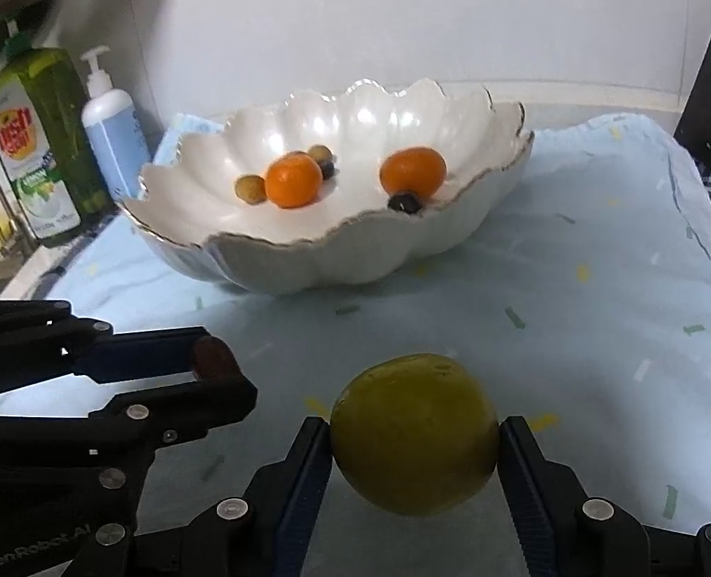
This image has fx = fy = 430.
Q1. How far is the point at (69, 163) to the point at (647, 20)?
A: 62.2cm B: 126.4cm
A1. A

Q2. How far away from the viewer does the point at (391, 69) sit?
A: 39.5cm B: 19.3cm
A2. A

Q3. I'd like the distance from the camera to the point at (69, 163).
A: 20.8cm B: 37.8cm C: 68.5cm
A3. B

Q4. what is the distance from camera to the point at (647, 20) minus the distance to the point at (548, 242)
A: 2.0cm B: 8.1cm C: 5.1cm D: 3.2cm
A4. C

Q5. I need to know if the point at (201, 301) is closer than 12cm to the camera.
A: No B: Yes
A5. A

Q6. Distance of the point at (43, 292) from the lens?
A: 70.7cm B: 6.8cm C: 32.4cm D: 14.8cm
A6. C

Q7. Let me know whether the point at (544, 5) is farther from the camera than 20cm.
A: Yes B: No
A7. A

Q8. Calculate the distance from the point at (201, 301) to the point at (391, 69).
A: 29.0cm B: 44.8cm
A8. A

